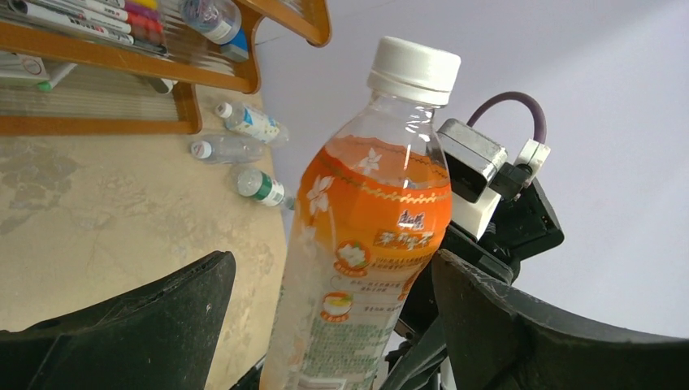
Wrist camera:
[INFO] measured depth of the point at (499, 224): 27.2 centimeters.
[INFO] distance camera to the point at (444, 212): 12.5 centimeters.
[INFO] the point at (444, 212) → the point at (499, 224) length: 17.0 centimeters.
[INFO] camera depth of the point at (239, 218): 75.0 centimeters.
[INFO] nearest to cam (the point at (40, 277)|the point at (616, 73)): The point at (40, 277).
